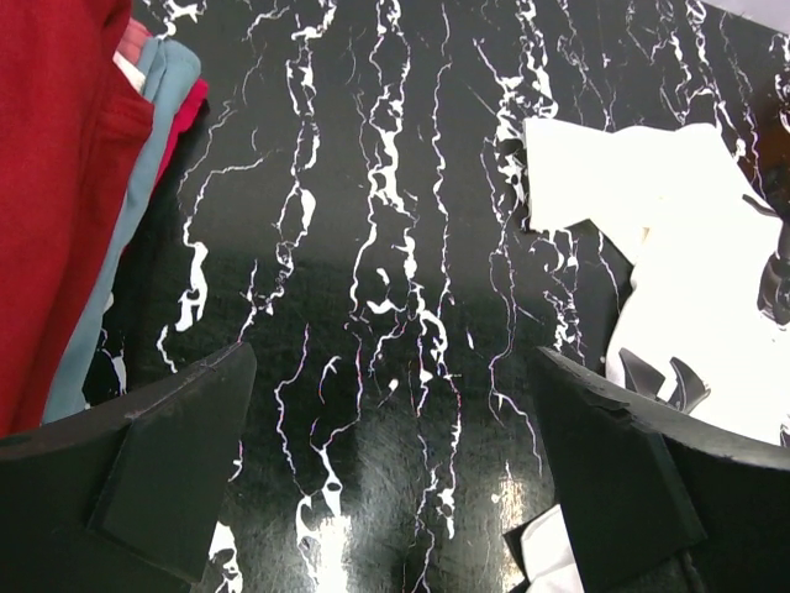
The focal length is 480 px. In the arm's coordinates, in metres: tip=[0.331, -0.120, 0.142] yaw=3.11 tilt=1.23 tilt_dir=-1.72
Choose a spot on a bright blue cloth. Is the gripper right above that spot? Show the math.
Bright blue cloth: pixel (168, 64)
Going straight down, the gripper lands at: (319, 412)
Gap right in the image ≈ -0.101 m
Gap up in the image ≈ 0.174 m
Image right, in the arm's axes = (cos(yaw), sin(yaw)) = (cos(3.11), sin(3.11)) = (-1.000, 0.032)
Image up, in the arm's axes = (-sin(yaw), cos(yaw)) = (-0.032, -1.000)
Move = gap right * image right + gap up * image up = -0.101 * (-1.000, 0.032) + 0.174 * (-0.032, -1.000) = (0.095, -0.177) m
Target = tip + move = (0.331, -0.120) + (0.095, -0.177) = (0.426, -0.297) m
Length of the move = sqrt(0.095^2 + (-0.177)^2) = 0.201 m
Lined up (within 0.02 m)? 0.201 >= 0.02, so no
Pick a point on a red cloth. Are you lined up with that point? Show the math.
Red cloth: pixel (75, 124)
Going straight down, the gripper lands at: (319, 412)
Gap right in the image ≈ -0.116 m
Gap up in the image ≈ 0.092 m
Image right, in the arm's axes = (cos(yaw), sin(yaw)) = (cos(3.11), sin(3.11)) = (-1.000, 0.032)
Image up, in the arm's axes = (-sin(yaw), cos(yaw)) = (-0.032, -1.000)
Move = gap right * image right + gap up * image up = -0.116 * (-1.000, 0.032) + 0.092 * (-0.032, -1.000) = (0.113, -0.096) m
Target = tip + move = (0.331, -0.120) + (0.113, -0.096) = (0.444, -0.216) m
Length of the move = sqrt(0.113^2 + (-0.096)^2) = 0.148 m
Lined up (within 0.02 m)? 0.148 >= 0.02, so no
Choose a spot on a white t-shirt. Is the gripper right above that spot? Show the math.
White t-shirt: pixel (695, 345)
Going straight down, the gripper lands at: (319, 412)
Gap right in the image ≈ 0.266 m
Gap up in the image ≈ 0.057 m
Image right, in the arm's axes = (cos(yaw), sin(yaw)) = (cos(3.11), sin(3.11)) = (-1.000, 0.032)
Image up, in the arm's axes = (-sin(yaw), cos(yaw)) = (-0.032, -1.000)
Move = gap right * image right + gap up * image up = 0.266 * (-1.000, 0.032) + 0.057 * (-0.032, -1.000) = (-0.268, -0.048) m
Target = tip + move = (0.331, -0.120) + (-0.268, -0.048) = (0.063, -0.168) m
Length of the move = sqrt((-0.268)^2 + (-0.048)^2) = 0.272 m
Lined up (within 0.02 m)? 0.272 >= 0.02, so no
